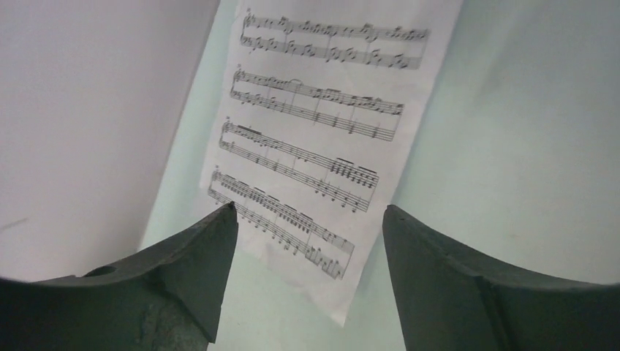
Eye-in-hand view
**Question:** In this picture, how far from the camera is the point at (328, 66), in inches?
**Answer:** 9.9 in

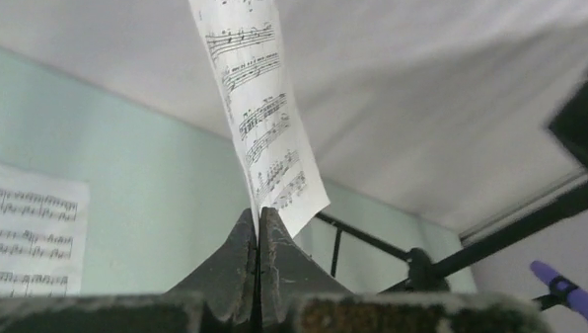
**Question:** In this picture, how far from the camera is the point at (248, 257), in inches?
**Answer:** 3.8 in

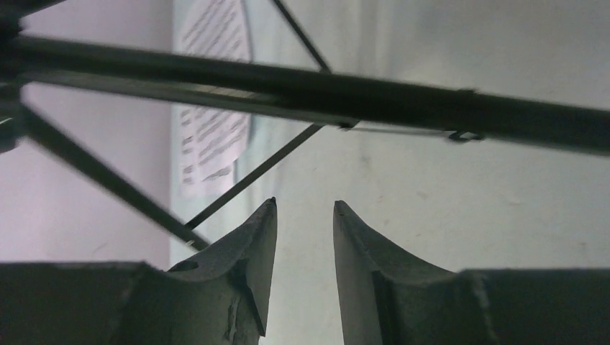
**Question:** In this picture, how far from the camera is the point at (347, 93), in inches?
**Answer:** 3.4 in

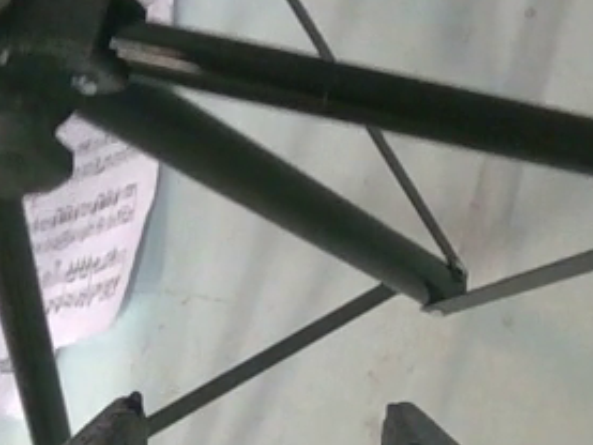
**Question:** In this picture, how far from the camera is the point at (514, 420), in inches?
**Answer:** 13.5 in

